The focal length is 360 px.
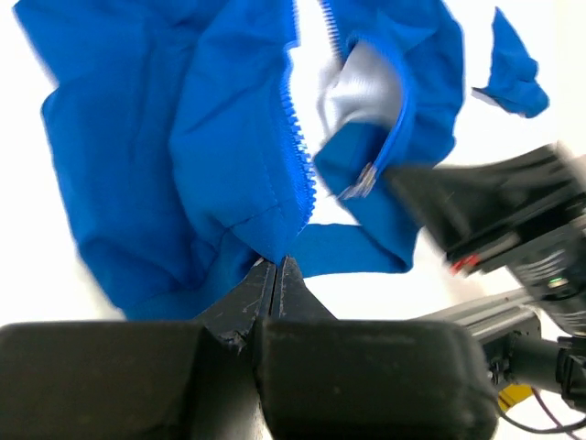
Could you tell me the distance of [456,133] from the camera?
1.380 ft

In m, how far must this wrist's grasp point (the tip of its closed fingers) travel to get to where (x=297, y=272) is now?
0.029

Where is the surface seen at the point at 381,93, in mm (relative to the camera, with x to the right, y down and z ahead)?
(65, -95, 263)

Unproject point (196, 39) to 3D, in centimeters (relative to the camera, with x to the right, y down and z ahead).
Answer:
(-5.5, -10.4, 20.3)

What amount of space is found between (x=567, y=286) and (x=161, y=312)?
27.4 cm

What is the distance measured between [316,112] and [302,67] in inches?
1.34

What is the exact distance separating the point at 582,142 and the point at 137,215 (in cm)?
77.9

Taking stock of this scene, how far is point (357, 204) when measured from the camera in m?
0.292

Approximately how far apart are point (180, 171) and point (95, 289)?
0.087m

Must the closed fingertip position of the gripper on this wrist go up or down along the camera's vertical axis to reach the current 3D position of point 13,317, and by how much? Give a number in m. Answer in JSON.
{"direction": "down", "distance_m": 0.029}

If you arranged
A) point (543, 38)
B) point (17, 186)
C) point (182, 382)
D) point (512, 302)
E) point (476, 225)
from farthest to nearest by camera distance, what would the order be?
point (543, 38)
point (512, 302)
point (476, 225)
point (17, 186)
point (182, 382)

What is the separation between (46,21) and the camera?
175 millimetres

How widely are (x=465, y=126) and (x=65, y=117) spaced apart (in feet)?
1.374

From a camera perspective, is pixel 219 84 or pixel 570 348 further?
pixel 570 348

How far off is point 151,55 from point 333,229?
0.175 meters

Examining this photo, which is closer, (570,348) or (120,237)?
(120,237)

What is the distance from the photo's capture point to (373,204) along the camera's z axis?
0.968 feet

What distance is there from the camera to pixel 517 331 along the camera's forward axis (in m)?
0.468

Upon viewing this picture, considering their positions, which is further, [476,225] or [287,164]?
[476,225]

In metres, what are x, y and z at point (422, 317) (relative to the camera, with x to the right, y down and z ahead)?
(0.135, 0.098, 0.374)

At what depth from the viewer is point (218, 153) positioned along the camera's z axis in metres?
0.154

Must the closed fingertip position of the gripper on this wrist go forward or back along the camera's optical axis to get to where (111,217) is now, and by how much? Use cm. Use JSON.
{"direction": "forward", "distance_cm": 2.9}

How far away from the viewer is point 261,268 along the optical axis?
125mm

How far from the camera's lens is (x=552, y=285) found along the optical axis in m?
0.258

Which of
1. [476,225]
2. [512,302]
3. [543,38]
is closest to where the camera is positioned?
[476,225]

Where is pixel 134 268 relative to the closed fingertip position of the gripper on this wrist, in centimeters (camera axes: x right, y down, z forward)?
(-7.7, 0.7, 3.7)

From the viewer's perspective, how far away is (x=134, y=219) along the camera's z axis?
183 millimetres
